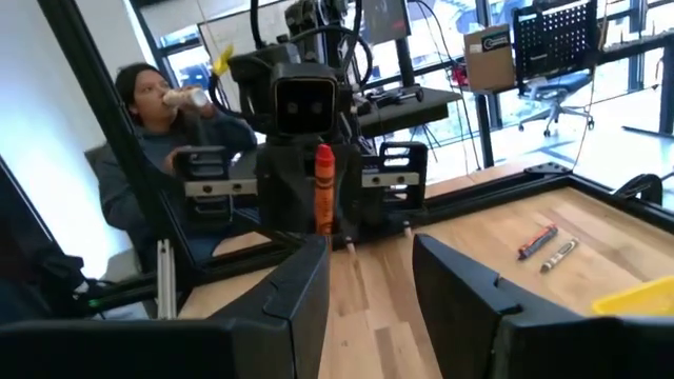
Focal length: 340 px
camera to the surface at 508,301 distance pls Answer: 0.2 ft
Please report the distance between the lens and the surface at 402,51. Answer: 4.7 ft
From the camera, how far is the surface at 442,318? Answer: 0.3 ft
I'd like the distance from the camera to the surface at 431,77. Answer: 10.6 ft
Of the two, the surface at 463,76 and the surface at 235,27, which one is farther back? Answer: The surface at 235,27
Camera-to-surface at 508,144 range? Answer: 10.9 ft
